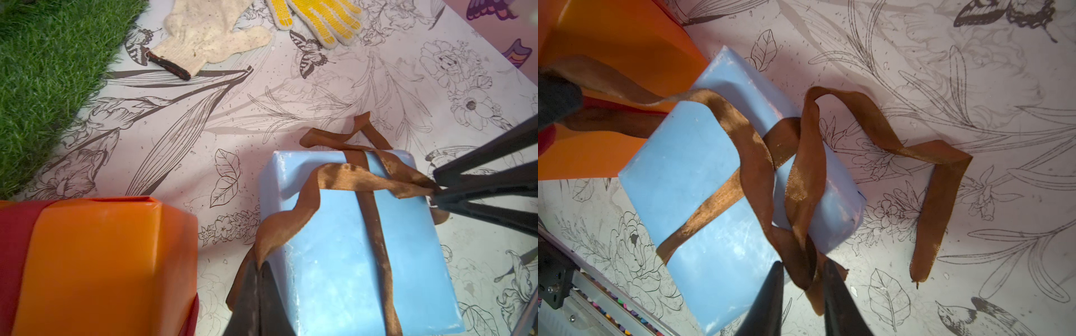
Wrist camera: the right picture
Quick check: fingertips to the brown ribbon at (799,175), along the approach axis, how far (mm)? 23 mm
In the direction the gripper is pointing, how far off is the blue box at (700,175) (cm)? 4.4 cm
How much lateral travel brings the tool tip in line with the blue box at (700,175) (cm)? 6.7 cm left
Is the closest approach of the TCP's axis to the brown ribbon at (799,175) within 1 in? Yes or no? No
